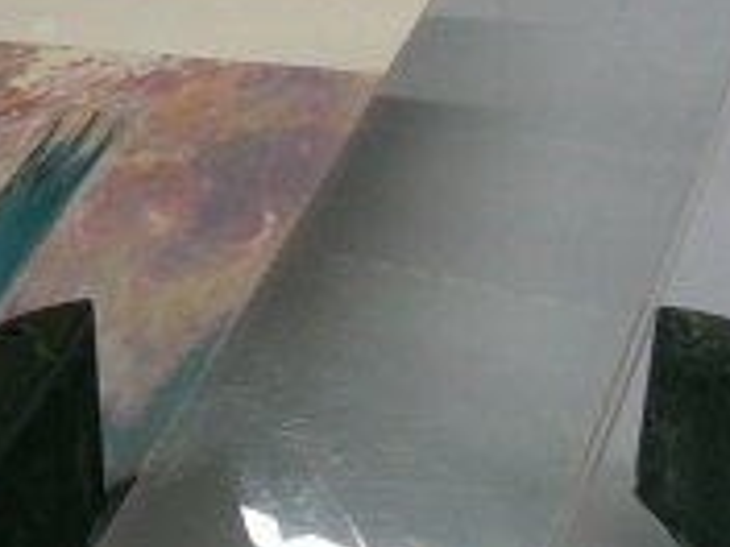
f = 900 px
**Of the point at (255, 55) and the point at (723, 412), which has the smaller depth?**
The point at (723, 412), by the look of it.

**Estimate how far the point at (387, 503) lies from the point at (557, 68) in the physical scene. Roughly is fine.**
Close to 8 cm.

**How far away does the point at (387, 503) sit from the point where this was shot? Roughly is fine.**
13 cm.

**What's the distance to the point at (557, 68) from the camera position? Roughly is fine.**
16 cm.

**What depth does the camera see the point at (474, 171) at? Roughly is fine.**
Roughly 15 cm.

